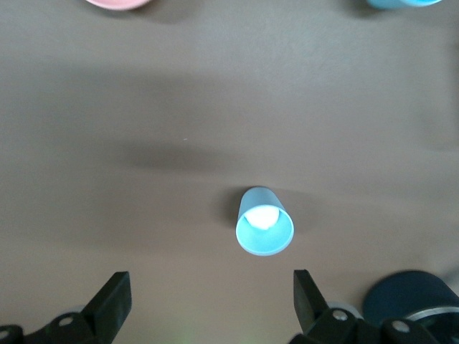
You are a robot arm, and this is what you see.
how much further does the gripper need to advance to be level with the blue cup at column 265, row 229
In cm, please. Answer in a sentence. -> Counting only the direction the gripper points, the blue cup at column 265, row 229 is ahead of the jaw tips by 25.1 centimeters.
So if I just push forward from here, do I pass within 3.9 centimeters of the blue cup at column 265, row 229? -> No.
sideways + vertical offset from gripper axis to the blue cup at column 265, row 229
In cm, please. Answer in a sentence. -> To line the gripper up with the blue cup at column 265, row 229 in its own frame, it should move 6.5 centimeters right and 5.5 centimeters down.
